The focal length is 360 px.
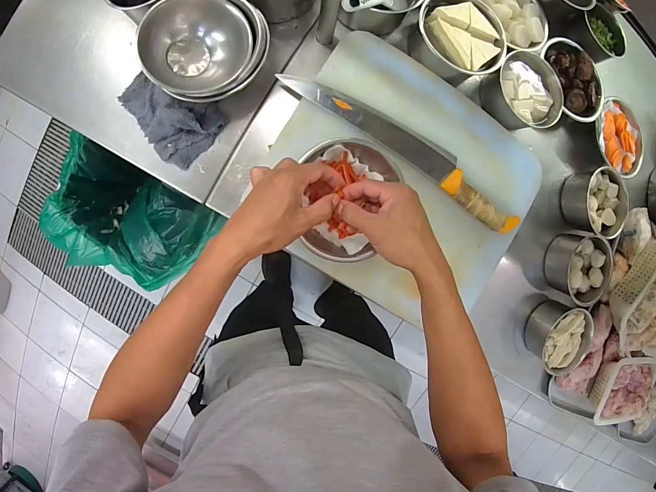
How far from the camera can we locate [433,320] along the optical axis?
14.87 inches

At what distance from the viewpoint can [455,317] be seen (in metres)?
0.364

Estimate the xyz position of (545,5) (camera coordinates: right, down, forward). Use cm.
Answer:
(40.1, -42.4, 45.5)

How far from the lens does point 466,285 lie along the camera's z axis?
21.35 inches

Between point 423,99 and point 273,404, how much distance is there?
0.451 metres

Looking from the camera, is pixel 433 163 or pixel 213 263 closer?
pixel 213 263

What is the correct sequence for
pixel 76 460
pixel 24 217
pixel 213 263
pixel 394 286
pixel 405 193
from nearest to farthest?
pixel 76 460 → pixel 213 263 → pixel 405 193 → pixel 394 286 → pixel 24 217

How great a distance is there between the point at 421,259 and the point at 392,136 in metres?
0.210

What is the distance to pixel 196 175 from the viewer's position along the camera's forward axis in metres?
0.525

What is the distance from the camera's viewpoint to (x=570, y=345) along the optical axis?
527 millimetres

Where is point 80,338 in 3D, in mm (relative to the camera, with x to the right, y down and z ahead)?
(-1187, 448, 1423)

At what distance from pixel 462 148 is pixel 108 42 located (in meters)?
0.617

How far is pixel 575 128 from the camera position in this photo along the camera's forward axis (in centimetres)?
55.1

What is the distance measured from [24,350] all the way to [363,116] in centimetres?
206.0

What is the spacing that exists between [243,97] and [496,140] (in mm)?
405

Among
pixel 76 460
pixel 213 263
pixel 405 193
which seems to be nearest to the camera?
pixel 76 460

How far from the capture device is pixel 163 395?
32.5 centimetres

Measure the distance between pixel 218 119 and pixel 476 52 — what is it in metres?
0.392

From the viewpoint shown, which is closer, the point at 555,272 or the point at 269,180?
the point at 269,180

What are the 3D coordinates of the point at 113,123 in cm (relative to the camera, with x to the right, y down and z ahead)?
(-34.8, -20.7, 49.9)

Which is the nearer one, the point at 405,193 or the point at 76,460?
the point at 76,460

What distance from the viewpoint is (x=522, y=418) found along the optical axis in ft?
5.468

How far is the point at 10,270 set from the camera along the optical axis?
1.332m
